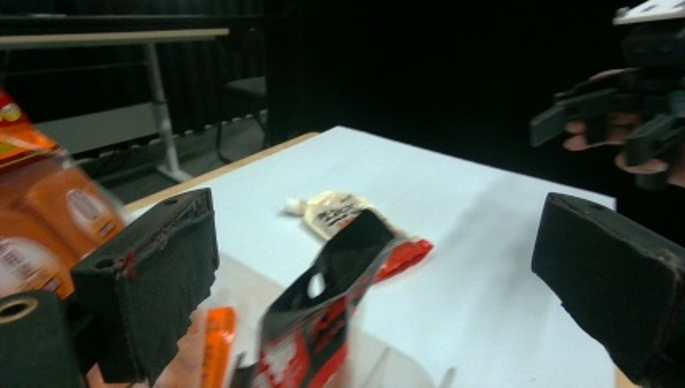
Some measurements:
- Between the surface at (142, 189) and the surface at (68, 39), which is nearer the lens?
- The surface at (68, 39)
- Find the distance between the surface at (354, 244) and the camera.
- Roughly 16.2 cm
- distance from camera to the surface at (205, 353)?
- Roughly 23.7 cm
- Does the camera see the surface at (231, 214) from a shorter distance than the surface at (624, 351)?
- Nope
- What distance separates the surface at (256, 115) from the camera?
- Roughly 252.7 cm
